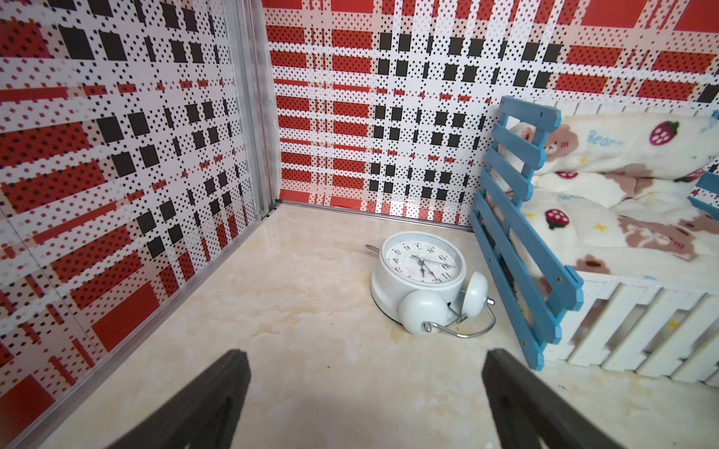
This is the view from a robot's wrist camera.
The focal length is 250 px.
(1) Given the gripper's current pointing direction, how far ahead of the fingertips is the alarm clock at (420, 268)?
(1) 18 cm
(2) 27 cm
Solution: 1
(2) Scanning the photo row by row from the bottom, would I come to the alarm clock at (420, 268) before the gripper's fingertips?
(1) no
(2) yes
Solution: 1
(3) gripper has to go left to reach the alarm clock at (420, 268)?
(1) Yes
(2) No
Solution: 2
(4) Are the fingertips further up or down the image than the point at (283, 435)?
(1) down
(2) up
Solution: 2
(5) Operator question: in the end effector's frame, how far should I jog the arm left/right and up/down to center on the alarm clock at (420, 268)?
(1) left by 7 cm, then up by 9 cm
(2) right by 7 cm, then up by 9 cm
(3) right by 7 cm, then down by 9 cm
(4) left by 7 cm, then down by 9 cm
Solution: 3
